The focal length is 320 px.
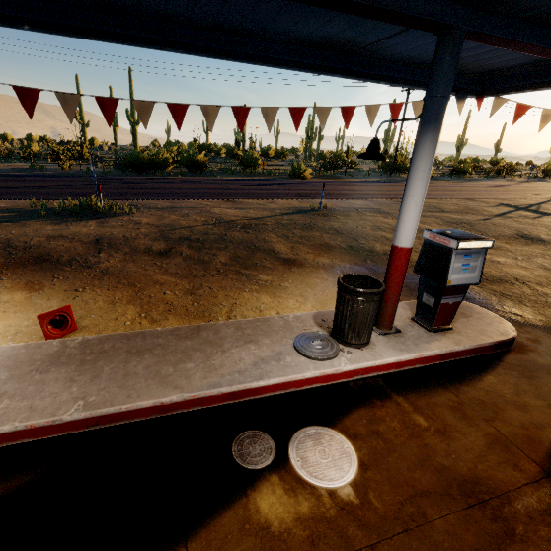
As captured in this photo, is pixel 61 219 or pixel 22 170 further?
pixel 22 170

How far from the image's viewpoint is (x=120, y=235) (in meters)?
8.49

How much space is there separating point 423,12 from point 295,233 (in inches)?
273

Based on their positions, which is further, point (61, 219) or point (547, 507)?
point (61, 219)

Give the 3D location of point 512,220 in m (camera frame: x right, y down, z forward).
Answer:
(10.20, -2.36, 14.00)

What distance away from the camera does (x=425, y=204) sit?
16.3 m

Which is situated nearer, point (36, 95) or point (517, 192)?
point (36, 95)

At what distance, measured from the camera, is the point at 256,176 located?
24955 millimetres

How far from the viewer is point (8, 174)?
58.2ft

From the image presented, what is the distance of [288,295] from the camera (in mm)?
6353

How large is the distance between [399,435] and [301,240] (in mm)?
6663

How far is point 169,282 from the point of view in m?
6.33

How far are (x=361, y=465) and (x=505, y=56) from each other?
20.6 feet

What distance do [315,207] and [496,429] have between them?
1051 centimetres

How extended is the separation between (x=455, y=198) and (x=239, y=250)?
15.3m

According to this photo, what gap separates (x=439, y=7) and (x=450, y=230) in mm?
2849

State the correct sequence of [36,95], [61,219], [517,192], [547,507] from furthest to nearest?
[517,192], [61,219], [36,95], [547,507]

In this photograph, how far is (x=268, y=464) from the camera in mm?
2976

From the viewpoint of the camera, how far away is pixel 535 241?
11.4 m

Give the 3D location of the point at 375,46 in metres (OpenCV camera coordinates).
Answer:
(1.56, -3.56, 4.97)

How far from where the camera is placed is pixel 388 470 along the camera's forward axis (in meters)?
3.04

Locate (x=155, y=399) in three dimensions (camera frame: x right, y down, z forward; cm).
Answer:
(-128, 132, 332)

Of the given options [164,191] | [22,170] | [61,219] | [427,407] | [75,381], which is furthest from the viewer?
[22,170]
